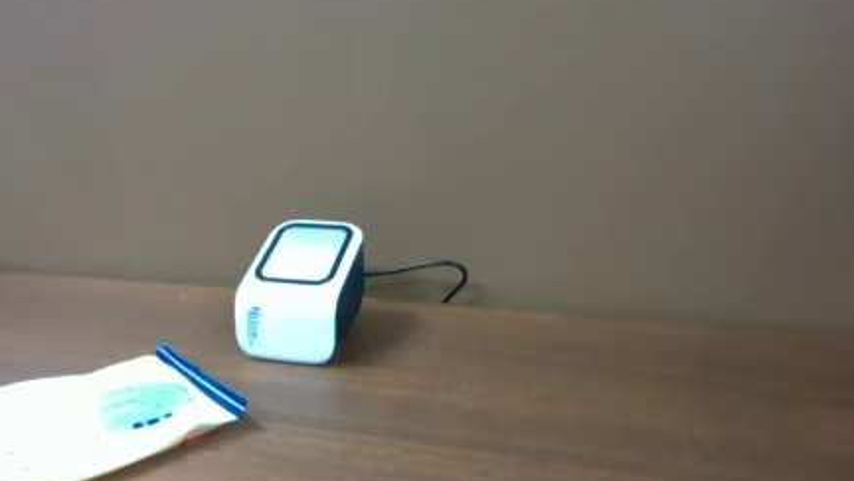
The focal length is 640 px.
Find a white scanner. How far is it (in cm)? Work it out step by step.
Location: (301, 289)
Opposite edges: (238, 291), (362, 291)
Apparent size = 362 − 238 = 124 px
Actual size ≈ 10.5 cm
Depth = focal length × actual size ÷ apparent size = 640 × 10.5 ÷ 124 = 54.2 cm
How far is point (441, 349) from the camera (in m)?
0.551
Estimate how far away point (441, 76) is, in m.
0.559
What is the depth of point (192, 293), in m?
0.677
